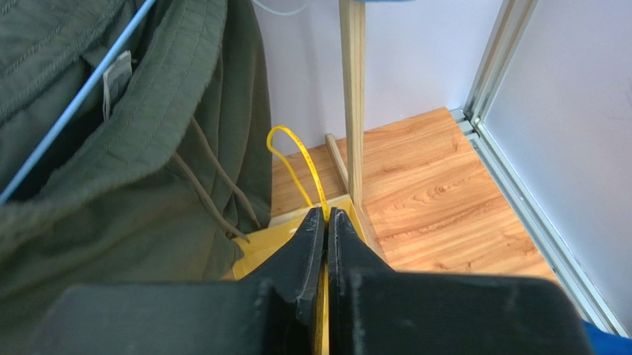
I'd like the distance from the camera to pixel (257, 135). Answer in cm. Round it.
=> Roughly 46 cm.
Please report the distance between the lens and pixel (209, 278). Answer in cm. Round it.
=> Roughly 39 cm.
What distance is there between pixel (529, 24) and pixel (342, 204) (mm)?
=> Roughly 356 mm.
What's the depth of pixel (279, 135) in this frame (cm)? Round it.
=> Roughly 58 cm.
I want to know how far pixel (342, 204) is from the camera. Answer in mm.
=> Roughly 511 mm.
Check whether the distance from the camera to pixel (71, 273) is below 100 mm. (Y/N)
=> N.
